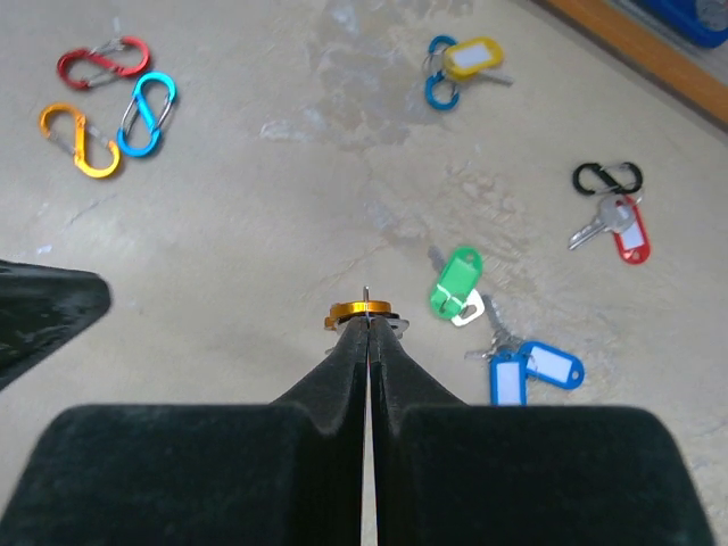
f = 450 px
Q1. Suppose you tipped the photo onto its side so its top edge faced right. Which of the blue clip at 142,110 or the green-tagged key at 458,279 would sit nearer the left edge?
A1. The green-tagged key.

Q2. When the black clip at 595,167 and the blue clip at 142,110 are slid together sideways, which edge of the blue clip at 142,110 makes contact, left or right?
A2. Right.

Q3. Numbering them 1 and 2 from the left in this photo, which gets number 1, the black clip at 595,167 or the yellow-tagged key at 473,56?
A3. The yellow-tagged key.

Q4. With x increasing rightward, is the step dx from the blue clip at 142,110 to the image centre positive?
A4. Yes.

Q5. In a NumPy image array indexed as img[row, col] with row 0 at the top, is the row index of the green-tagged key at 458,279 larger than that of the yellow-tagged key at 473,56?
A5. Yes.

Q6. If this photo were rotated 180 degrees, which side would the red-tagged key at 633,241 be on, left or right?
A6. Left.

